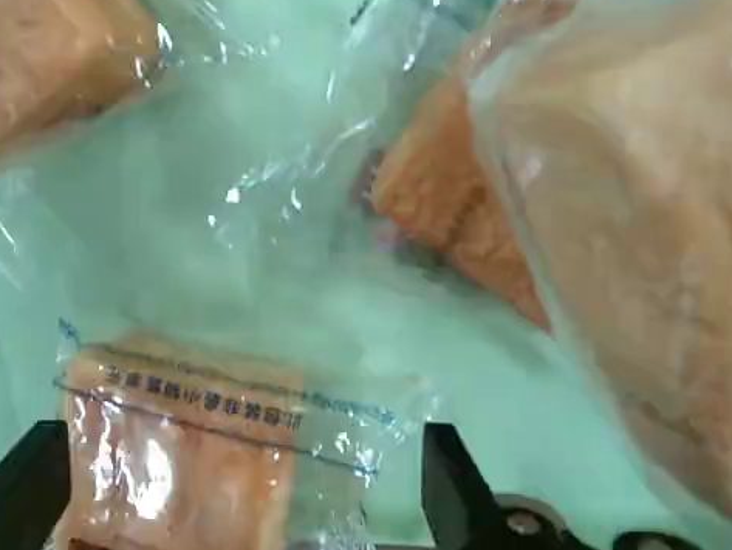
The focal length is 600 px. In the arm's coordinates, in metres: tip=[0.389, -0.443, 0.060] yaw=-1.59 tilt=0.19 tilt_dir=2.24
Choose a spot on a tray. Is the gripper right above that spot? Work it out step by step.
Tray: at (542, 440)
Going straight down, the gripper lands at: (270, 378)
Error right in the image ≈ 0.091 m
Error up in the image ≈ -0.033 m
Image right, in the arm's axes = (cos(yaw), sin(yaw)) = (cos(-1.59), sin(-1.59)) = (-0.019, -1.000)
Image up, in the arm's axes = (-sin(yaw), cos(yaw)) = (1.000, -0.019)
Move = error right · image right + error up · image up = 0.091 · (-0.019, -1.000) + (-0.033) · (1.000, -0.019) = (-0.035, -0.090) m
Goal = tip + move = (0.389, -0.443) + (-0.035, -0.090) = (0.354, -0.533) m
Length of the move = √((-0.035)² + (-0.090)²) = 0.097 m
Lined up (within 0.02 m)? 0.097 ≥ 0.02, so no
